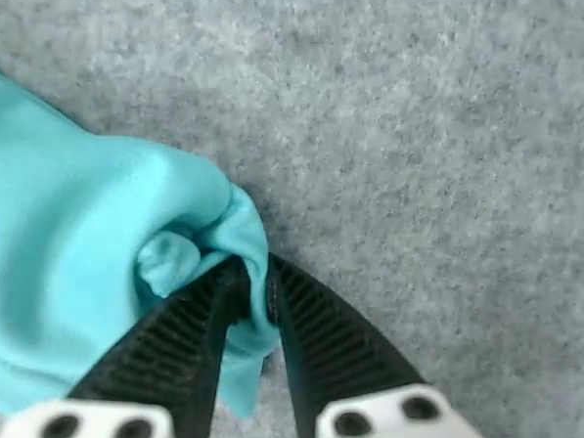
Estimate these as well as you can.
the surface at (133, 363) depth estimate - 3.5 in
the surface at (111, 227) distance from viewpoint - 4.7 in
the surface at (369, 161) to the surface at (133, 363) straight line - 3.4 in
